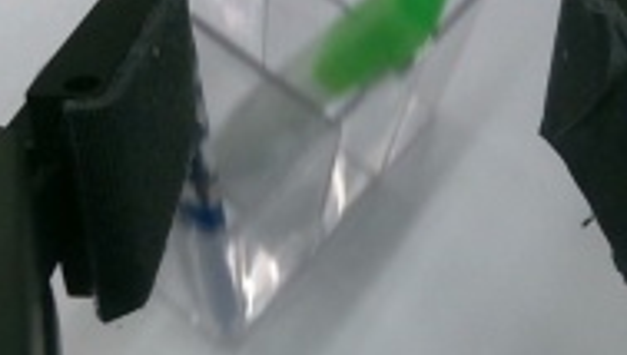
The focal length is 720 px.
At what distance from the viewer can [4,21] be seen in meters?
0.294

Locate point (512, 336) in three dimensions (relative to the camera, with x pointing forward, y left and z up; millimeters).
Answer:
(251, -68, -53)

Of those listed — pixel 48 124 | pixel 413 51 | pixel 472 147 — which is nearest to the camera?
pixel 48 124

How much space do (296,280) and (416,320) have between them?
0.043 meters

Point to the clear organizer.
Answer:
[353,114]

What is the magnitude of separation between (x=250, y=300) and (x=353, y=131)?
0.276ft

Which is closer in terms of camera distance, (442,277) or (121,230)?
(121,230)

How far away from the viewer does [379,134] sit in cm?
21.7

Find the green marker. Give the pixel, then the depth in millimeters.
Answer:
(383, 28), 175 millimeters

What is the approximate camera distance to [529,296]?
10.13 inches

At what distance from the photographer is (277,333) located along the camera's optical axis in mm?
246

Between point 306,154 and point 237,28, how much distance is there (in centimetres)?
7.7

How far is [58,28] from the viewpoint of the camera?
11.60 inches

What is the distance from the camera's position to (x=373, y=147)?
0.224 metres

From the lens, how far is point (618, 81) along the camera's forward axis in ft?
0.310

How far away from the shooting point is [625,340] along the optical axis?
0.253 meters

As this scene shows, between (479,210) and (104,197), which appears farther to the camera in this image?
(479,210)

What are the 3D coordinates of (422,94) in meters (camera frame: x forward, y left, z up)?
(0.236, -0.036, 0.028)

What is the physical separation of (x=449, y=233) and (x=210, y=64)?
120 millimetres
